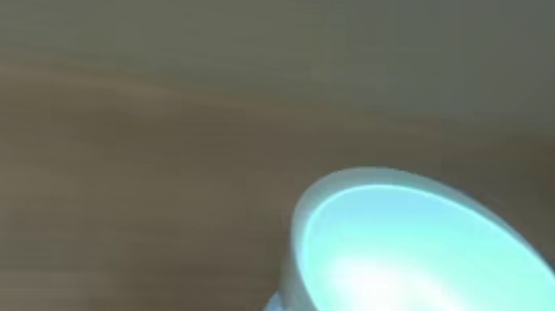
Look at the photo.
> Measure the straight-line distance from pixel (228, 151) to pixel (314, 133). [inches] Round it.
4
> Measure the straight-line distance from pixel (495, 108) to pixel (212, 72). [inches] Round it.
12
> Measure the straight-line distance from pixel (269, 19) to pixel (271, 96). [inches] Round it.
3
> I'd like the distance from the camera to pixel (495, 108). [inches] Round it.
29
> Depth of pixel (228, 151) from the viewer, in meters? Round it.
0.56
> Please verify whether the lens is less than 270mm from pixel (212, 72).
no
